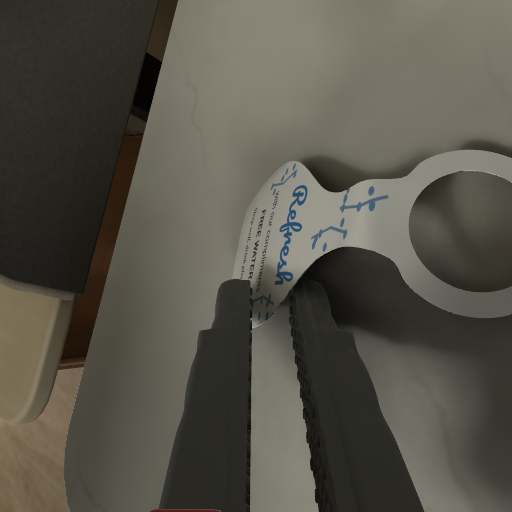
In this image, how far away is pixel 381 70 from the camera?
17.5cm

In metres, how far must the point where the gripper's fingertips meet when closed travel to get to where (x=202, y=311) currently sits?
0.055

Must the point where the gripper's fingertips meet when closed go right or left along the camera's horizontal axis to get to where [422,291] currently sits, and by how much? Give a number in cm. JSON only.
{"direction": "right", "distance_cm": 3.9}

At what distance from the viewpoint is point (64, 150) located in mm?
415

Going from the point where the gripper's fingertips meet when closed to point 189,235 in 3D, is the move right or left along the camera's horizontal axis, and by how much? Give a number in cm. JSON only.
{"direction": "left", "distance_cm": 3.9}

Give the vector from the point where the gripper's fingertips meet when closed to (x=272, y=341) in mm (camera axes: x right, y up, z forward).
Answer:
(1, -18, 15)

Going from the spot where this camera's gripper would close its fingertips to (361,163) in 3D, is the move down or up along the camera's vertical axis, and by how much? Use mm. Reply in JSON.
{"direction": "up", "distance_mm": 51}

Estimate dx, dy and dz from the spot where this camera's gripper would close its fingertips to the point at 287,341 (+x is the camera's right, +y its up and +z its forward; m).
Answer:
(0.007, -0.017, 0.010)

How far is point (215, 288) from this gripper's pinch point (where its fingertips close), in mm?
49

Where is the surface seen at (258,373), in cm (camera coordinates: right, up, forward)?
(0.1, -4.7, 18.3)

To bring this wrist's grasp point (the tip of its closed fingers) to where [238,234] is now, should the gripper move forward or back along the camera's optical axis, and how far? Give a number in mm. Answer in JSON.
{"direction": "forward", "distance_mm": 40}

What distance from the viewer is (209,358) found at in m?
0.114

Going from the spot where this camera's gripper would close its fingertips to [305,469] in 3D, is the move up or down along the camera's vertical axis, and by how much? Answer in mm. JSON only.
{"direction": "down", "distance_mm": 58}

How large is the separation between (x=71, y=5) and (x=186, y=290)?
0.326m

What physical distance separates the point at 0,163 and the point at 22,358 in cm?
19.8

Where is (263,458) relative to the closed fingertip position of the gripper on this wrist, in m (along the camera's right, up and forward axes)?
(-0.003, -0.060, 0.006)

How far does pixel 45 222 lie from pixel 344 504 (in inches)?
15.66

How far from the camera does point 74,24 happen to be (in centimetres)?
40.9

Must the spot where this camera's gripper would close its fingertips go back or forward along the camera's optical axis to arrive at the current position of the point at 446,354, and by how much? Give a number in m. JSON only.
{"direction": "back", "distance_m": 0.029}

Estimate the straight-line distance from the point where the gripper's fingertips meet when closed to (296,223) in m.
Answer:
0.030
